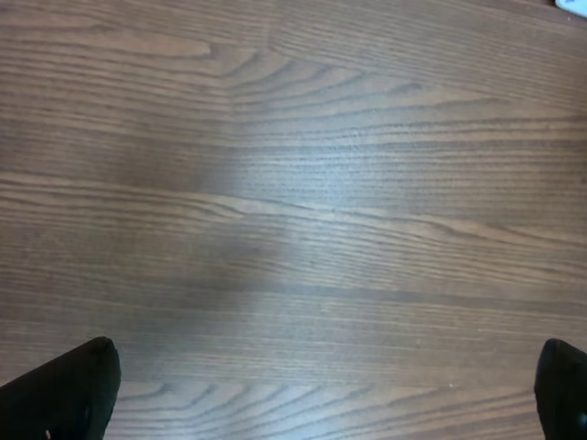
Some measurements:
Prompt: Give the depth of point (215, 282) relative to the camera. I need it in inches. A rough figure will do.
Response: 14

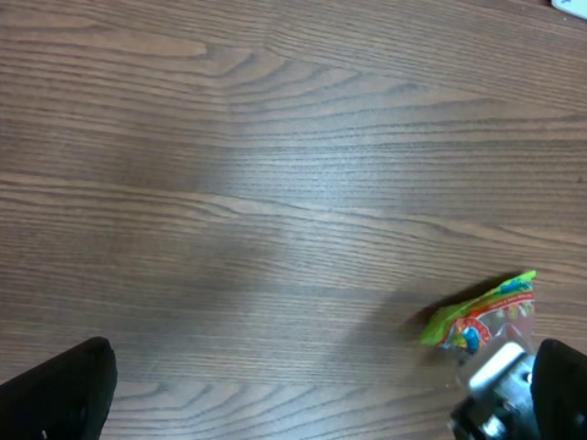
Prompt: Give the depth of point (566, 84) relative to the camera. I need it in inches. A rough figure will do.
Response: 15

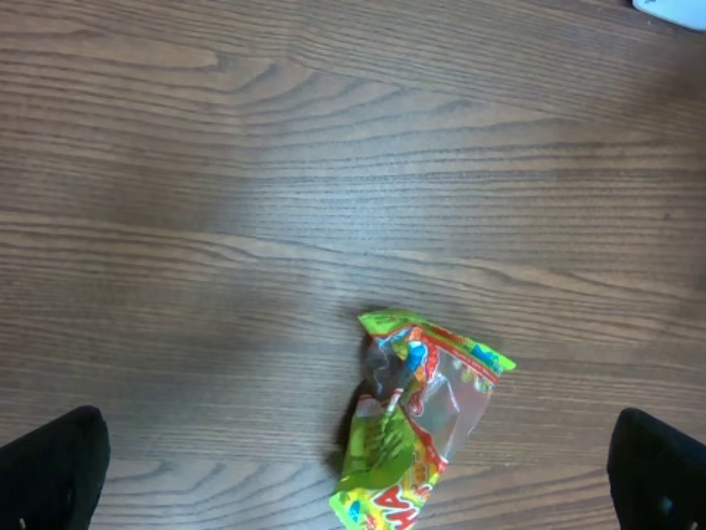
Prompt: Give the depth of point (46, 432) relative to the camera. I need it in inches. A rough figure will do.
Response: 3

